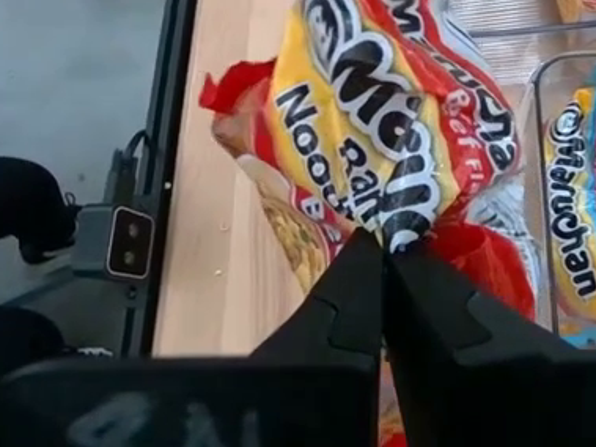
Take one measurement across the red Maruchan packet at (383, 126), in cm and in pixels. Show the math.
Physical size ≈ 4.8 cm
Edges: (286, 175), (489, 75)
Size in the image = sqrt((489 - 286)^2 + (175 - 75)^2) = 226 px
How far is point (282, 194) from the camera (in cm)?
12.6
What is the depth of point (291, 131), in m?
0.11
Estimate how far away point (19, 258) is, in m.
1.17
